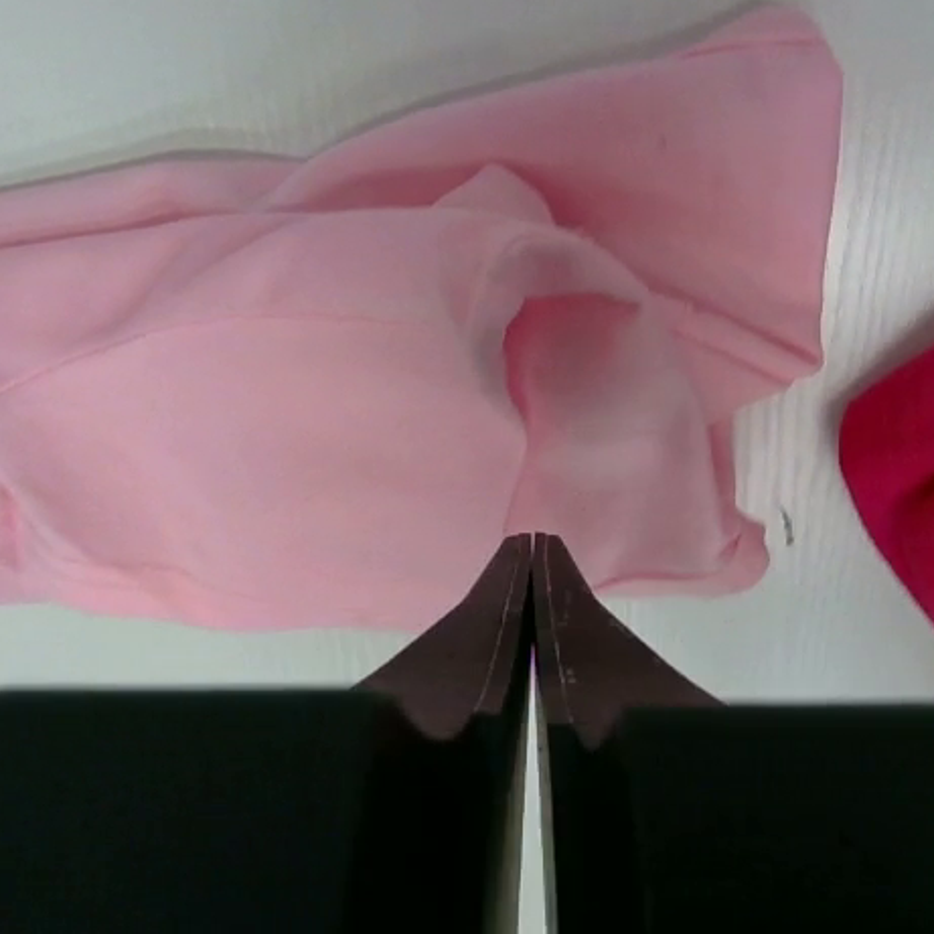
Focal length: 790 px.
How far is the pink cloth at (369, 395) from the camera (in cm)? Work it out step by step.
Physical size ≈ 13.9 cm
Endpoints: (340, 147), (396, 624)
Size in pixels = √((396 - 340)² + (624 - 147)²) = 480 px
Depth = focal length × physical size / size in pixels = 790 × 13.9 / 480 = 22.9 cm
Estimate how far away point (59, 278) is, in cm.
21.0
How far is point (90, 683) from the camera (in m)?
0.30
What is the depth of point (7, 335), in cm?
21.7
